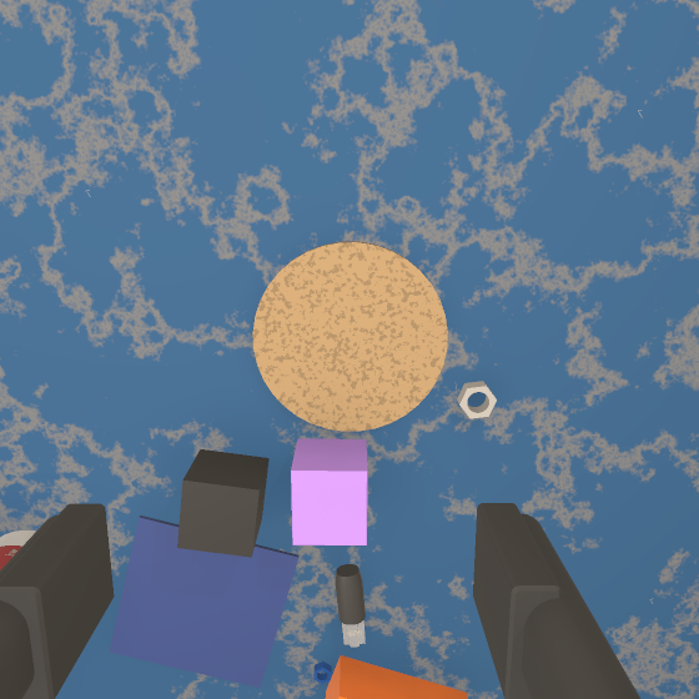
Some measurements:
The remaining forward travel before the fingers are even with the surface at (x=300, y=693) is 21 centimetres.
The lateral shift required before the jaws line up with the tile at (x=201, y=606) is 7 centimetres left.
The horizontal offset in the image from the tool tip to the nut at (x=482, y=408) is 8 centimetres right.
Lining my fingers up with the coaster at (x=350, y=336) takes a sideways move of 1 centimetre right.
